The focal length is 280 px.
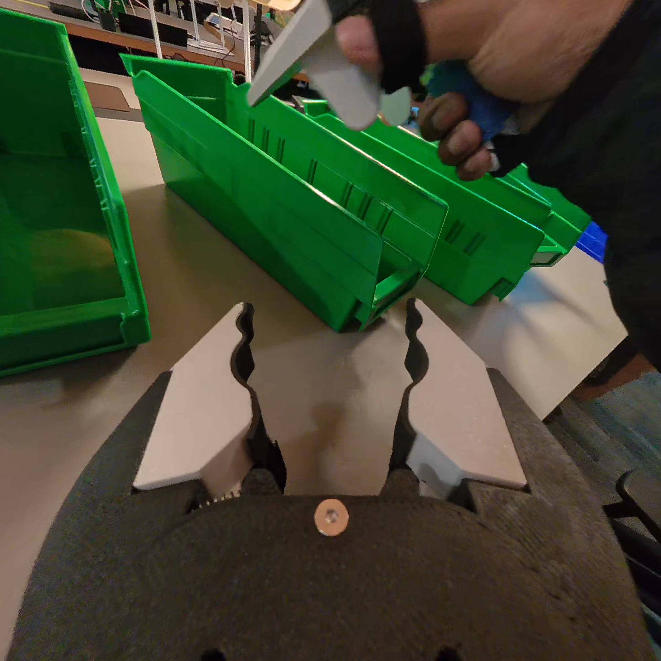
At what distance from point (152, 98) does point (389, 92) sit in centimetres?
20.7

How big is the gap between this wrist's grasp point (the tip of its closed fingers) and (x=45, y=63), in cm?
34.2

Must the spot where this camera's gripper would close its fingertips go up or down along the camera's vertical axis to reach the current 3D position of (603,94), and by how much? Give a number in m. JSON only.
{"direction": "up", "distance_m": 0.099}

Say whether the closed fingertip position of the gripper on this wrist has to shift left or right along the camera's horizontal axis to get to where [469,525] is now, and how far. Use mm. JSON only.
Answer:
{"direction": "right", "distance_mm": 24}

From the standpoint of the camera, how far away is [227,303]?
0.748 ft

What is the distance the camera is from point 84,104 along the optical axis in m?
0.161

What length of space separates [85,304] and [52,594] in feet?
0.437

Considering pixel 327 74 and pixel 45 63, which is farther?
pixel 45 63

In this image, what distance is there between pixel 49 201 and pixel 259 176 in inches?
7.91

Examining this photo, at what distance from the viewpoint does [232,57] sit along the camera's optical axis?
1356 millimetres

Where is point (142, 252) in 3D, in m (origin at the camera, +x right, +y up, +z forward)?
(-0.160, 0.066, 0.236)

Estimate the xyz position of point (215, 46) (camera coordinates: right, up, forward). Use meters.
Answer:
(-0.572, 1.409, 1.378)

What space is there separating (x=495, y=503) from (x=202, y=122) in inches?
10.83

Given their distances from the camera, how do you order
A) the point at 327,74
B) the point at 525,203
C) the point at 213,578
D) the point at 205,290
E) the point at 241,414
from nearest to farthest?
the point at 213,578
the point at 241,414
the point at 327,74
the point at 205,290
the point at 525,203

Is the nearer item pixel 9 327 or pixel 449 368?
pixel 449 368

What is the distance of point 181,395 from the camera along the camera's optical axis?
8.0 cm

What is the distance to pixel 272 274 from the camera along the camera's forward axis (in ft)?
0.844

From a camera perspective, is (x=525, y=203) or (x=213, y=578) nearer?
(x=213, y=578)

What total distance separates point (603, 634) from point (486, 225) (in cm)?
28.8

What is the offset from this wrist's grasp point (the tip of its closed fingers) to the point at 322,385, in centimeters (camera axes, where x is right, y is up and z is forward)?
(-0.6, -5.7, 5.3)

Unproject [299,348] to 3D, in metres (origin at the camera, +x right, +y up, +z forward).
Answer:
(-0.025, -0.014, 0.220)

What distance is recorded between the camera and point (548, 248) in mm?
334

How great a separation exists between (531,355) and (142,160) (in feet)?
1.606

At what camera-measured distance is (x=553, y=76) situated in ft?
0.456

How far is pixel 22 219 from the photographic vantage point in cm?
22.3

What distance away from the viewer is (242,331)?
11.1cm

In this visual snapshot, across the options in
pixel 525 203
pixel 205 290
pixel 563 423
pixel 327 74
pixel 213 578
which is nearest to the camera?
pixel 213 578
